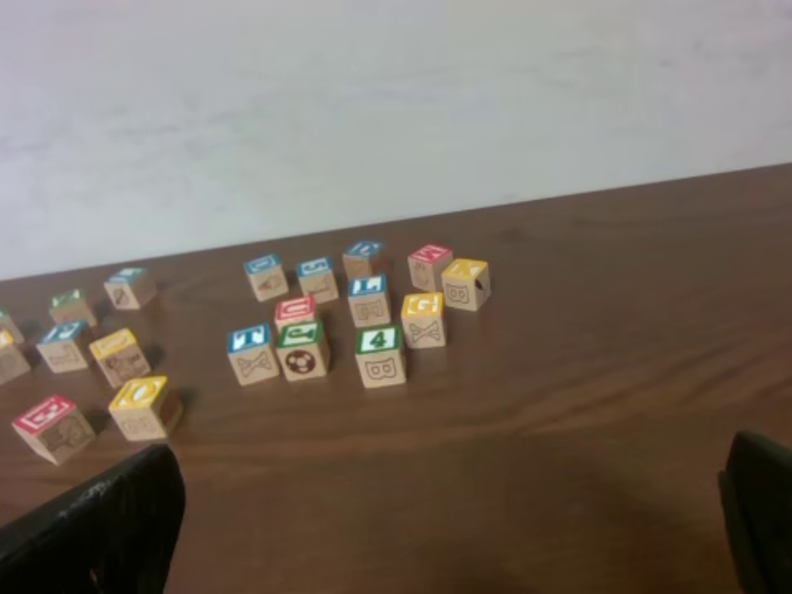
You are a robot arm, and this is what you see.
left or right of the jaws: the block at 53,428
left
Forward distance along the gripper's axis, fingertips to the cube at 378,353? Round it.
~0.24 m
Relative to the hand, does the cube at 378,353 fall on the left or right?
left
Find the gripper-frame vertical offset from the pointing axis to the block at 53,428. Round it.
down 0.15 m
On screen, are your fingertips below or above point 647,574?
above
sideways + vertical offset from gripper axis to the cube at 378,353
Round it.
left 0.04 m / down 0.12 m
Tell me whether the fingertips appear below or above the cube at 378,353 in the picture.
below
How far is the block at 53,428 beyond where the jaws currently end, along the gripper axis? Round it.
~0.20 m
